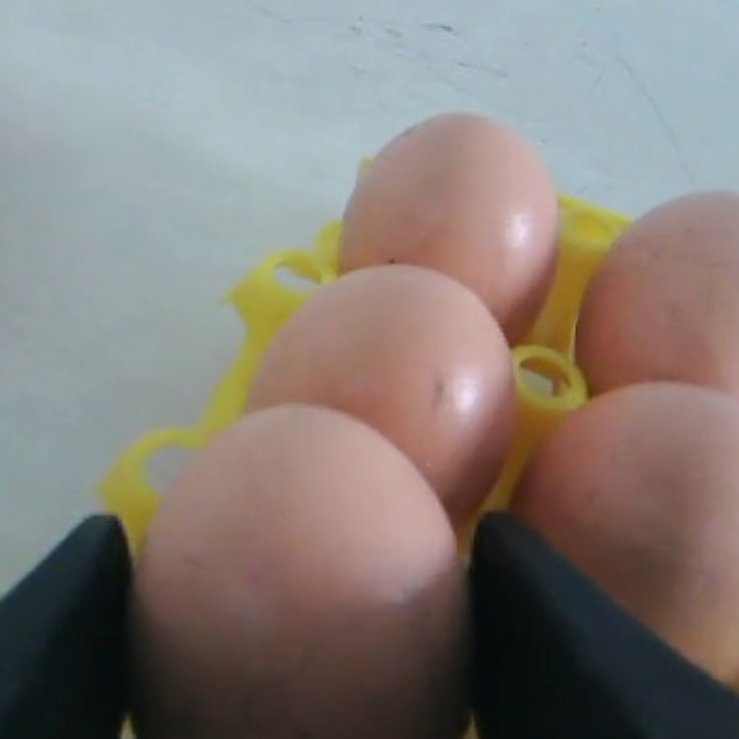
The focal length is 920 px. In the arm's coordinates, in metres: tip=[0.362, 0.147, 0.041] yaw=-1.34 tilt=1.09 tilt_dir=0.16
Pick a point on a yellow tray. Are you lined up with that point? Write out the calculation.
Yellow tray: at (576, 254)
Going straight down, the gripper lands at: (299, 582)
Error right in the image ≈ 0.047 m
Error up in the image ≈ 0.061 m
Image right, in the arm's axes = (cos(yaw), sin(yaw)) = (cos(-1.34), sin(-1.34)) = (0.229, -0.973)
Image up, in the arm's axes = (-sin(yaw), cos(yaw)) = (0.973, 0.229)
Move = error right * image right + error up * image up = 0.047 * (0.229, -0.973) + 0.061 * (0.973, 0.229) = (0.070, -0.032) m
New position = tip + move = (0.362, 0.147) + (0.070, -0.032) = (0.432, 0.115) m
Distance to move = sqrt(0.070^2 + (-0.032)^2) = 0.077 m
Lined up (within 0.02 m)? 0.077 >= 0.02, so no
